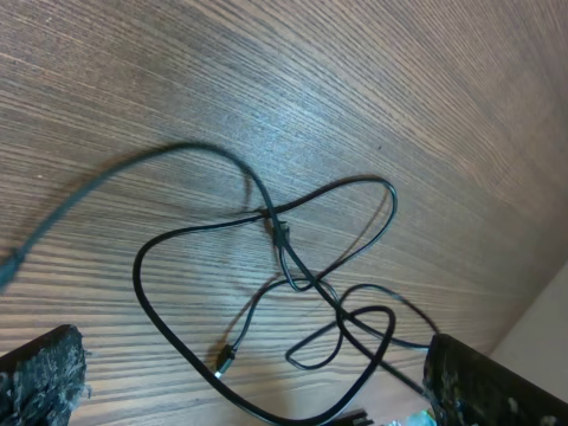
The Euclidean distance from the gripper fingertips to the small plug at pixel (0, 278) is 14.6cm.
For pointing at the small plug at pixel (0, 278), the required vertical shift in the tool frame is down.
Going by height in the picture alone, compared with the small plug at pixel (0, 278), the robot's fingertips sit lower.
